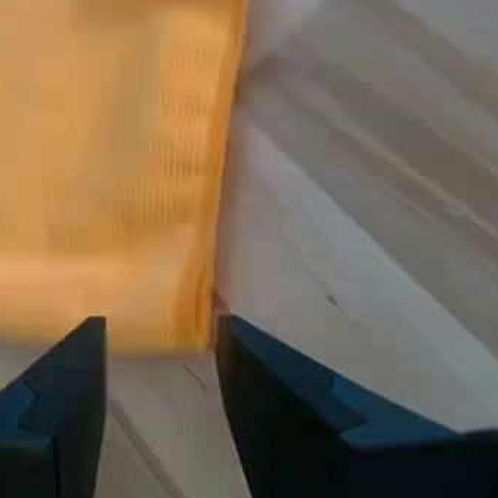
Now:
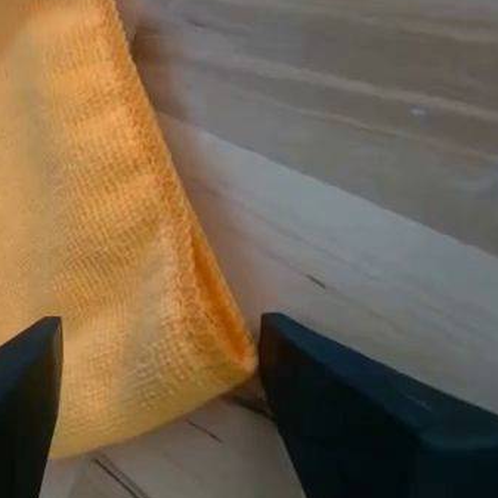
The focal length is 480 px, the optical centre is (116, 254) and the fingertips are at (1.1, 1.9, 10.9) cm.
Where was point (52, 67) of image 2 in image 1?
[169, 58]
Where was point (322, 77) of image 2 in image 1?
[394, 157]
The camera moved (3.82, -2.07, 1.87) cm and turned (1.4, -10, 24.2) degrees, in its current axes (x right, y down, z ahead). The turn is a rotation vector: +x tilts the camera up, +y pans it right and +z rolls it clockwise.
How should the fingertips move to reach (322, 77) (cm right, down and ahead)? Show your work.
Same point in image 1: (394, 157)
Lens distortion: small
Without the rotation = (394, 157) rotated by (-1.4, 10, -24.2) degrees = (441, 23)
Parallax in x = 441 - 322 = 119 px
Pixels from centre = 441 - 116 = 325 px
Depth = (focal length * move right - pixels from centre * move ahead) / parallax = (480 * 3.82 - 325 * 1.87) / 119 = (1833.6 - 607.75) / 119 = 1225.85 / 119 = 10.3 cm
Right of the camera = (x - centre x) * depth / focal length = (322 - 116) * 10.3 / 480 = 4.4 cm
Down from the camera = (y - centre y) * depth / focal length = (77 - 254) * 10.3 / 480 = -3.8 cm
From the fingertips = (right, down, depth) - fingertips = (4.4, -3.8, 10.3) - (1.1, 1.9, 10.9) = (3.3, -5.7, -0.6) cm
Between the fingers? no
